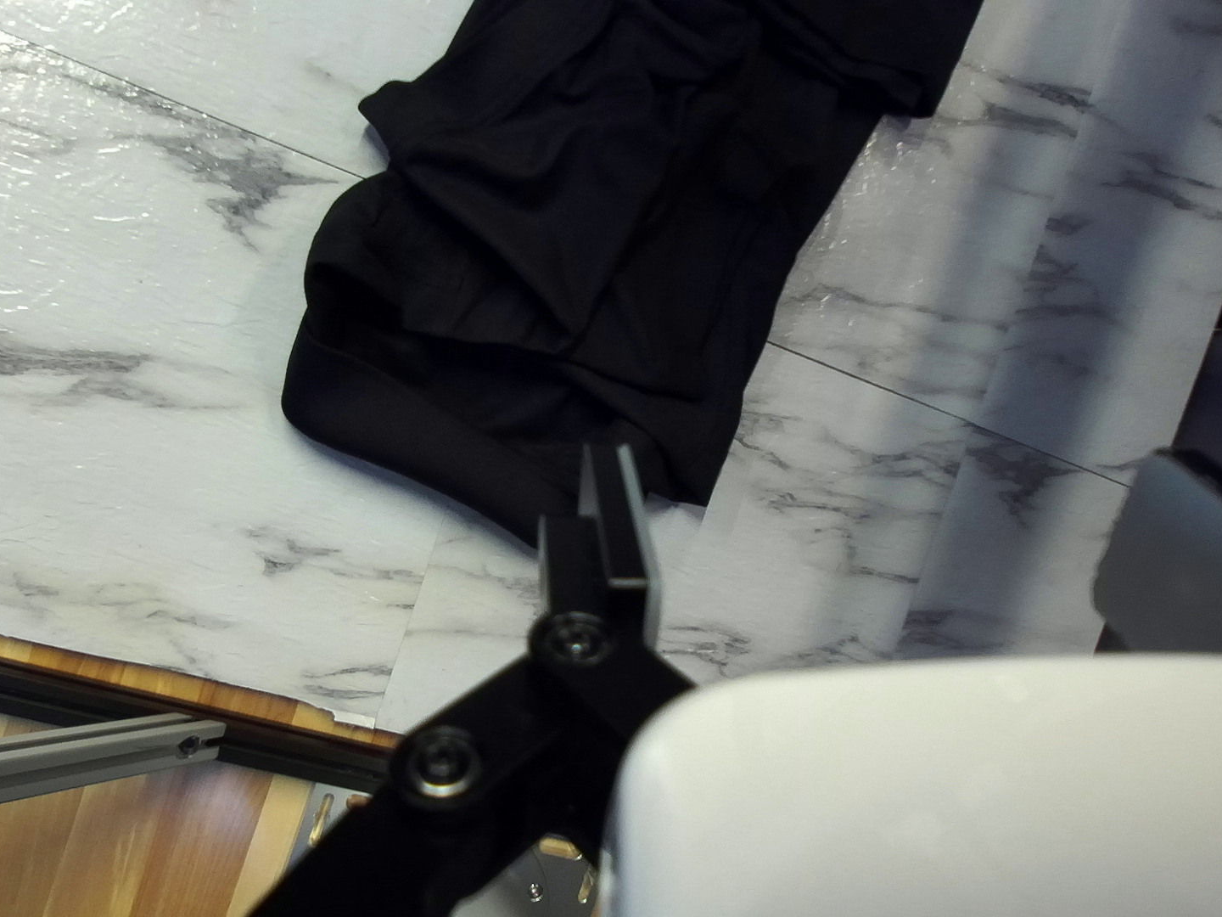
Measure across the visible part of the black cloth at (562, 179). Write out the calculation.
Actual size ~ 24.1 cm
Opposite edges: (378, 91), (782, 284)
Size in the image = sqrt((782 - 378)**2 + (284 - 91)**2) = 448 px
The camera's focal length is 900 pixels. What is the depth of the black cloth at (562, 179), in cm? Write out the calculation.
Depth = focal length * actual size / size in the image = 900 * 24.1 / 448 = 48.4 cm
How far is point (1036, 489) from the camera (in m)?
0.586
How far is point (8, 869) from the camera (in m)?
0.454
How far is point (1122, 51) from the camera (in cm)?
56.4
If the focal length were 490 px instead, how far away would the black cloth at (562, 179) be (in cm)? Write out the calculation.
Depth = focal length * actual size / size in the image = 490 * 24.1 / 448 = 26.4 cm
